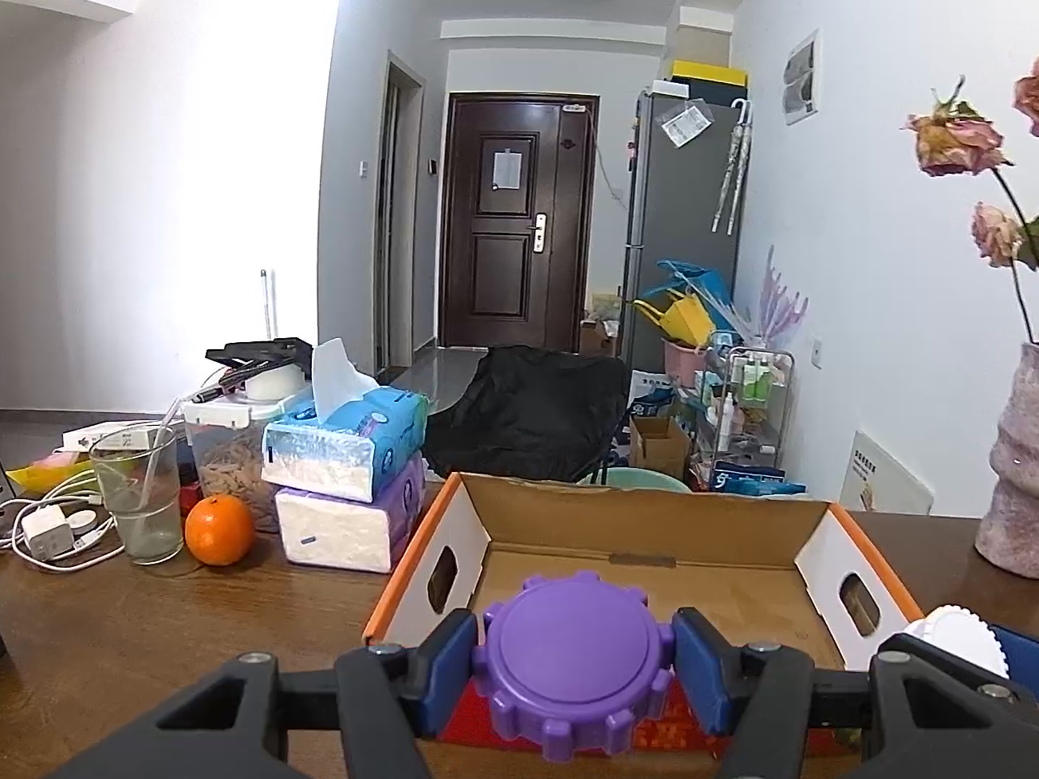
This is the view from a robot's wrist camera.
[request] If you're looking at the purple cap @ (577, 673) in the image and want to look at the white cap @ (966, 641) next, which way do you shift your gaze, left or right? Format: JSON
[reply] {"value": "right"}
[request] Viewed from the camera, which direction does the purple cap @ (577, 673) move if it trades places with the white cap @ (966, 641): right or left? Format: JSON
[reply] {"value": "right"}
